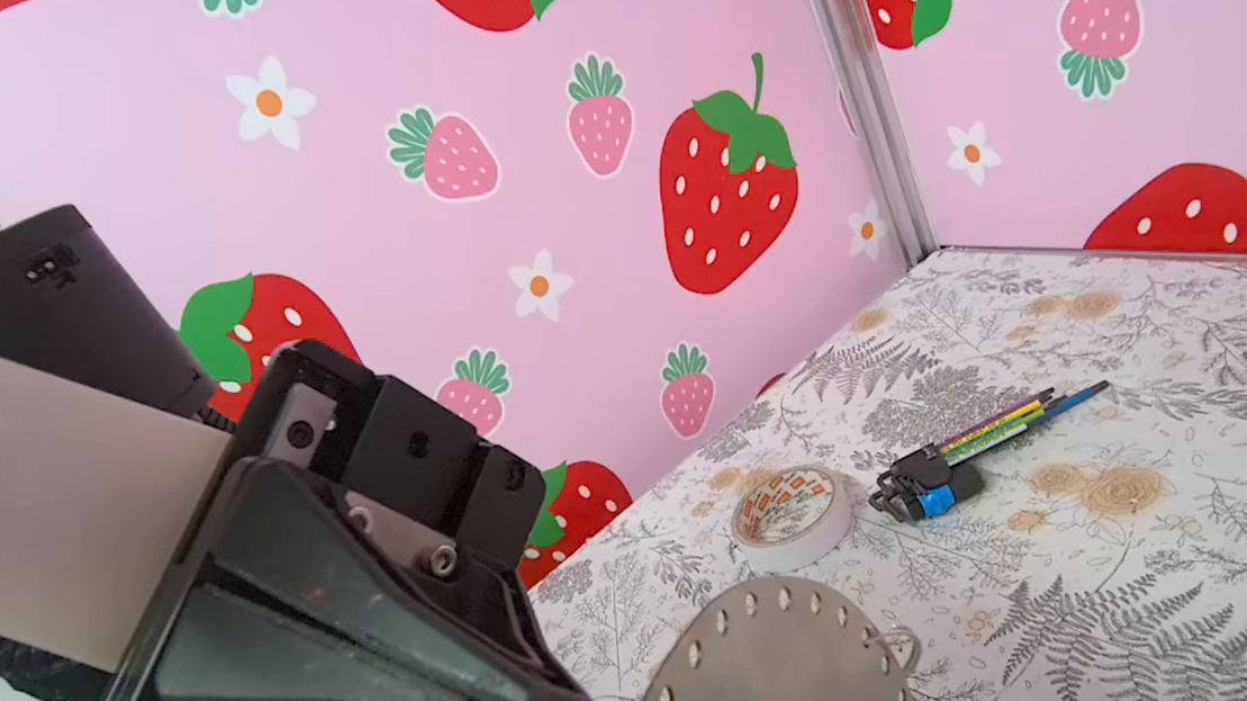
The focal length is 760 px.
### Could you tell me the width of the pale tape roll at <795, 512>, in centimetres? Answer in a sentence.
The physical width of the pale tape roll at <795, 512> comes out to 9.2 centimetres.

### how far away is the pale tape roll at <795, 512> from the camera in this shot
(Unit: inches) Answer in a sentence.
Seen from the camera, the pale tape roll at <795, 512> lies at a depth of 23.1 inches.

